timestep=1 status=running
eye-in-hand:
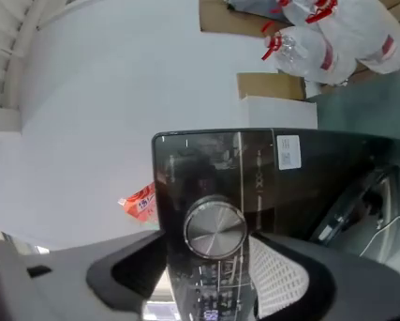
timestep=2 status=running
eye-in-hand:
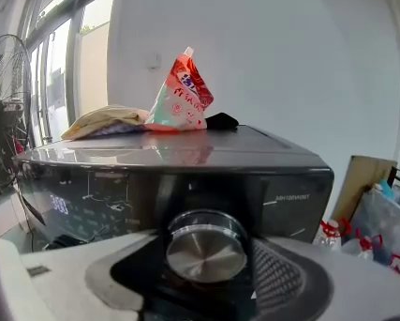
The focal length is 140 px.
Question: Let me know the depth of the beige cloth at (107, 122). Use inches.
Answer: 13.3

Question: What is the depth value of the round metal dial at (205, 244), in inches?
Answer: 3.7

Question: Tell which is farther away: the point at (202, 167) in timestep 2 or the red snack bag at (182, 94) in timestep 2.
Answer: red snack bag at (182, 94) in timestep 2

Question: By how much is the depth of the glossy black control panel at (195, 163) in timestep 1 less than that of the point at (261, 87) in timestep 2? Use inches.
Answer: 22.1

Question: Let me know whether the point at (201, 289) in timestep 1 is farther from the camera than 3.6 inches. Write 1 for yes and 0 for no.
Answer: 1

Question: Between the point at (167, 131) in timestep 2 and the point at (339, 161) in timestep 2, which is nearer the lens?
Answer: point at (167, 131) in timestep 2

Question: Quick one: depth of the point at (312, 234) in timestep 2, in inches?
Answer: 4.1

